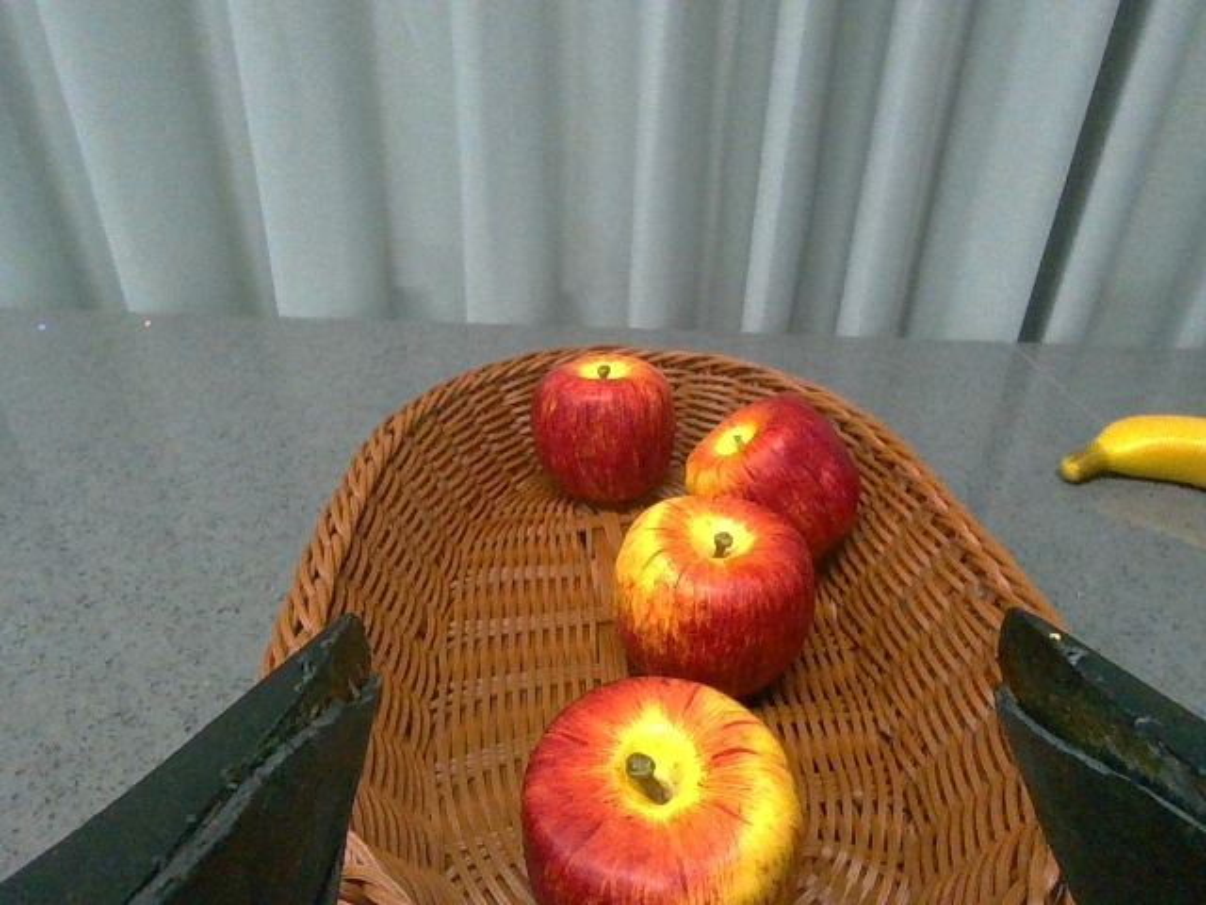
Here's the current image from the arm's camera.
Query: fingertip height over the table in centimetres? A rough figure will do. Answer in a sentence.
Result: The tips are 15 centimetres up.
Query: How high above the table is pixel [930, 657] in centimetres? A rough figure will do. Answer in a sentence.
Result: It's 3 centimetres up.
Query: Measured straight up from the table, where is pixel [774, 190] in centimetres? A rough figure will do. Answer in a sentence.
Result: It's 12 centimetres up.
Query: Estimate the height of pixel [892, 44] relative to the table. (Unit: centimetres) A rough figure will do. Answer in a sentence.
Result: Its height is 22 centimetres.
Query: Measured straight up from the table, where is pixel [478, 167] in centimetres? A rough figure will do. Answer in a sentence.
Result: Its height is 13 centimetres.
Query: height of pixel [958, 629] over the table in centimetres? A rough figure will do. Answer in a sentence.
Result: Its height is 5 centimetres.
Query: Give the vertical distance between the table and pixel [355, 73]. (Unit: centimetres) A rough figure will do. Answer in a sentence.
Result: Its height is 19 centimetres.
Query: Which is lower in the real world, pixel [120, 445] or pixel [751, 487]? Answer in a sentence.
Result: It's pixel [120, 445].
